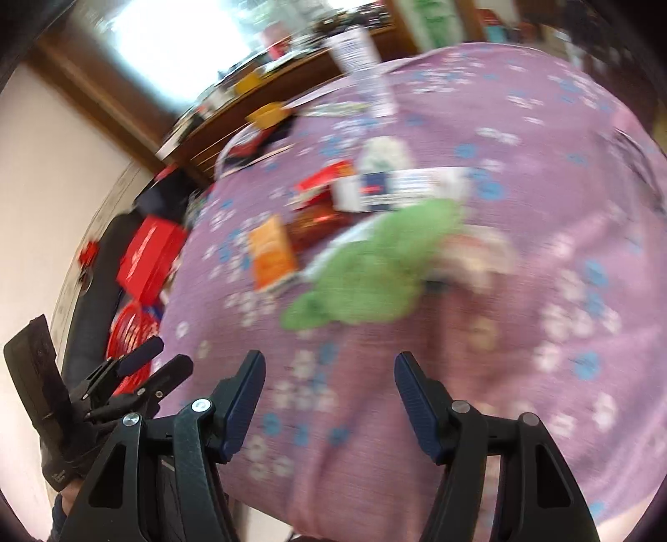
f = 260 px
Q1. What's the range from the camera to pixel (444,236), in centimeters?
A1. Approx. 15.5 centimeters

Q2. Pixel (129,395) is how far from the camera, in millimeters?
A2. Approx. 124 millimeters

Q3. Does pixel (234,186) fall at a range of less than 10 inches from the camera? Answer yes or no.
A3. No

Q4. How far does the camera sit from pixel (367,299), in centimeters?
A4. Approx. 17.7 centimeters

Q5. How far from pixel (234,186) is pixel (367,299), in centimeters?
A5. Approx. 42.4 centimeters

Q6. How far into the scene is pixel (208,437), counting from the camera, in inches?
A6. Approx. 2.5 inches

